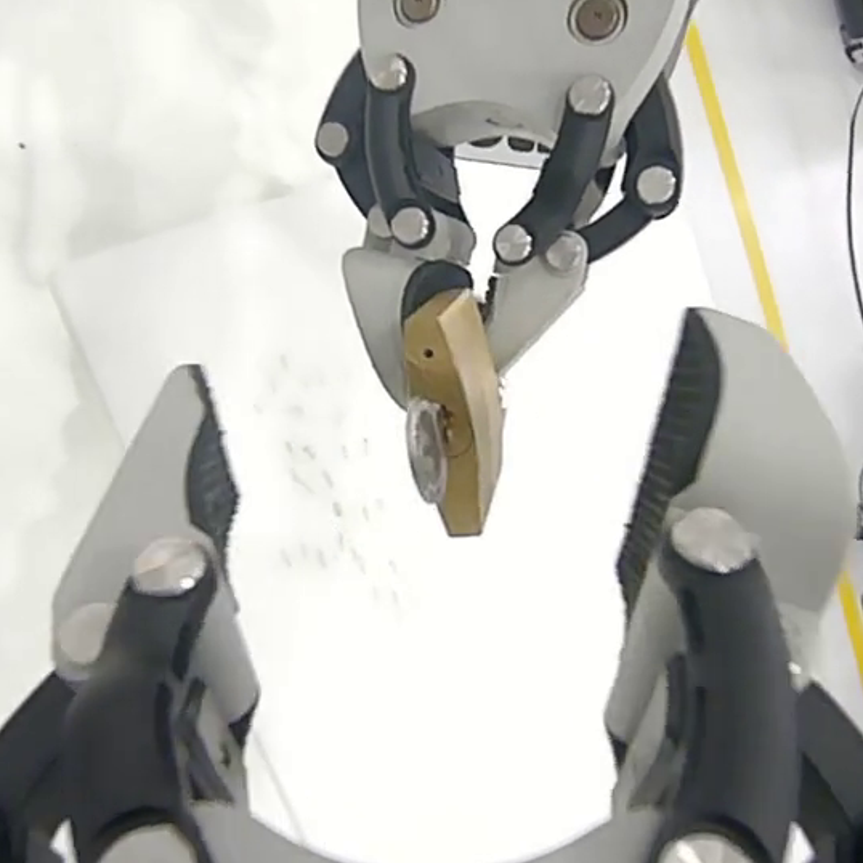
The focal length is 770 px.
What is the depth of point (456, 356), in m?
0.15
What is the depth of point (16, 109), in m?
0.29
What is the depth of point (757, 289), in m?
2.17
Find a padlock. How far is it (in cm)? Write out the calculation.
Position in the image: (456, 432)
Edges: (410, 415), (503, 409)
Size in pixels = sqrt((503 - 410)^2 + (415 - 409)^2) = 93 px
Physical size ≈ 1.9 cm
Depth = focal length * physical size / size in pixels = 770 * 1.9 / 93 = 15.7 cm
